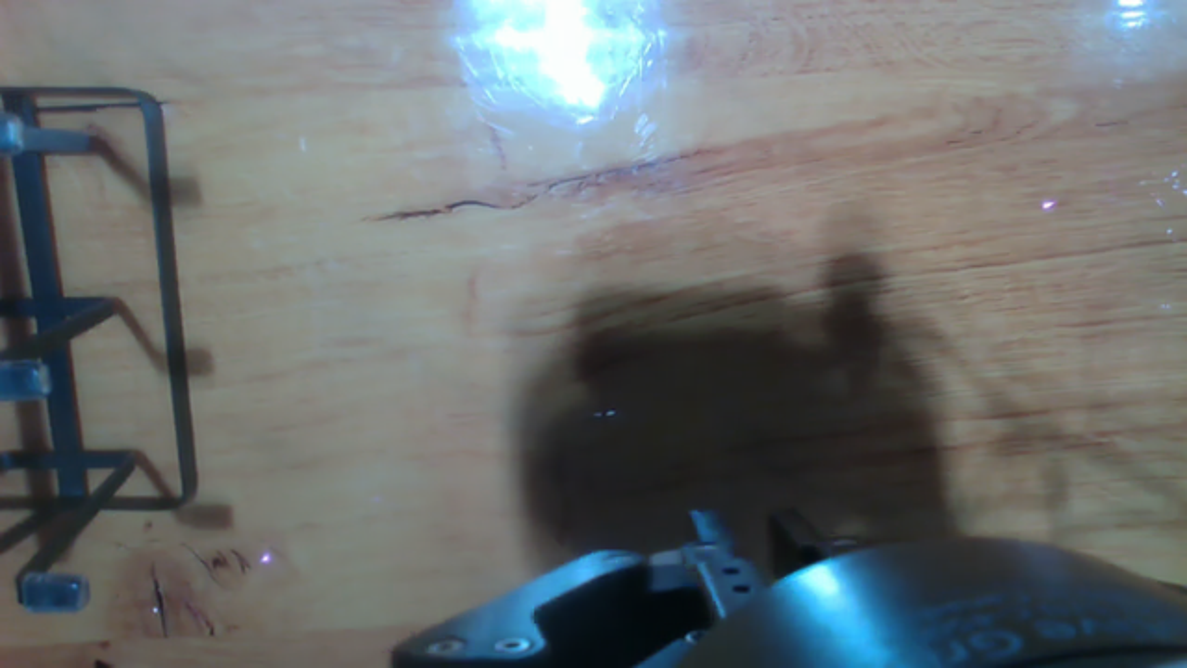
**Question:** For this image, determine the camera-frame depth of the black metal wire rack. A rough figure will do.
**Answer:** About 11in

